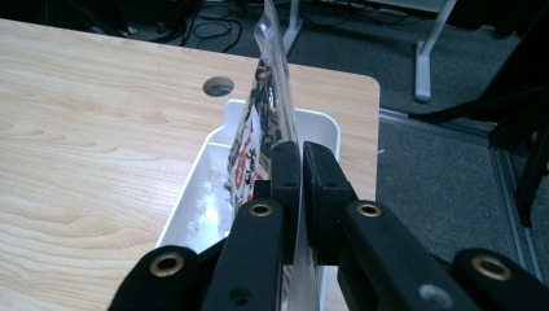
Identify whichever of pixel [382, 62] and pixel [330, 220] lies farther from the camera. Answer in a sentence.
Pixel [382, 62] is the more distant one.
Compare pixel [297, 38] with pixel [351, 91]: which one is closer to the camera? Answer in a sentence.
Pixel [351, 91] is closer.
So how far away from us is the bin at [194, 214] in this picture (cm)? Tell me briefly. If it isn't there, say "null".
Looks like 30cm.
